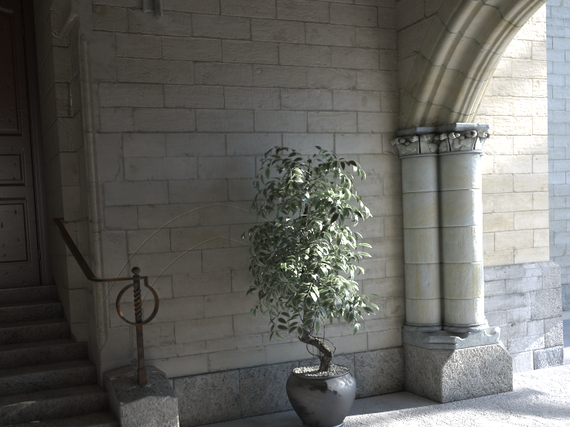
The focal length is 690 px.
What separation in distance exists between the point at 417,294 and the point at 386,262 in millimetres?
293

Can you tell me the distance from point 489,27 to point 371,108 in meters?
0.84

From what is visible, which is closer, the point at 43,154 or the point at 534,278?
the point at 43,154

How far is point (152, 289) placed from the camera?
3.53 m

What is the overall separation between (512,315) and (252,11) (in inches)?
109

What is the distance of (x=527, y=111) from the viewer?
16.8 ft

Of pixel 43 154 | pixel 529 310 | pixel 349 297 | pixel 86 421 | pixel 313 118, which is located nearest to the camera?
pixel 86 421

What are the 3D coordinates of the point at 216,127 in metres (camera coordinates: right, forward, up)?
(-0.40, 4.05, 0.50)

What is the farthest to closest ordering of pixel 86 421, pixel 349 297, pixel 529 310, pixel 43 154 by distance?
pixel 529 310, pixel 43 154, pixel 349 297, pixel 86 421

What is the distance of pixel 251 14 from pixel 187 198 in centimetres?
117

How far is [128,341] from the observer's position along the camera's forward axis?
3.78m

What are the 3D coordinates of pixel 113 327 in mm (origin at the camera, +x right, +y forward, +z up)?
(-957, 3744, -632)

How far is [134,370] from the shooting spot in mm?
3616

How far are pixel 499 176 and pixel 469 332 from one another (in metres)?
1.26

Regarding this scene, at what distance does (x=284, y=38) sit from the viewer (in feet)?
14.0

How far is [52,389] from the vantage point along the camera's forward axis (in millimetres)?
3681

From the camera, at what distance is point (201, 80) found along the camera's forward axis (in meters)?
4.02

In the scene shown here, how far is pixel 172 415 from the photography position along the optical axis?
3.45 m

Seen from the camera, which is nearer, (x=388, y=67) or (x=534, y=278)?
(x=388, y=67)

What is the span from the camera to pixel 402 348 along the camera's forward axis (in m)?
4.57

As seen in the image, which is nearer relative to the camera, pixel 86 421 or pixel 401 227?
pixel 86 421

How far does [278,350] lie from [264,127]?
137 centimetres

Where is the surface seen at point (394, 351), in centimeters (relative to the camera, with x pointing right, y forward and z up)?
(73, 454, -92)
